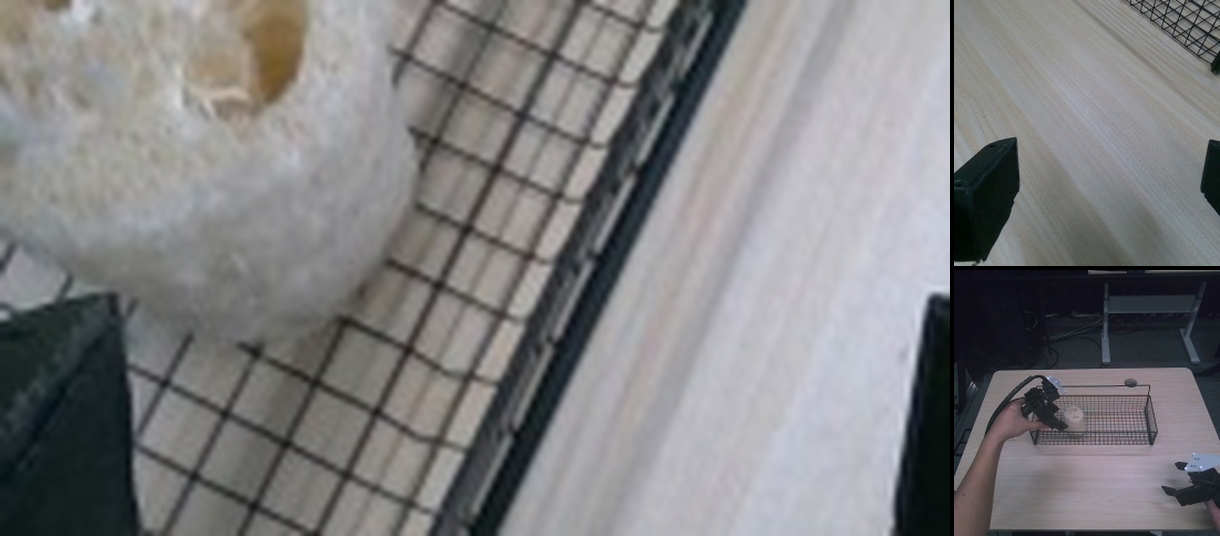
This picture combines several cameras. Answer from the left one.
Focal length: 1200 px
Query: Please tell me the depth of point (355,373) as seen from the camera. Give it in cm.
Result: 22.8cm
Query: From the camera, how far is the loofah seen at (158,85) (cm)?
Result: 15.1cm
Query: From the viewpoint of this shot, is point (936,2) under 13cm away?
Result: nope
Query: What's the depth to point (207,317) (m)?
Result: 0.184m
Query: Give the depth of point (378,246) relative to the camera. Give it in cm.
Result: 20.7cm
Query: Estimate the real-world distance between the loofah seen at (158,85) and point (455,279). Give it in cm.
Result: 9.3cm
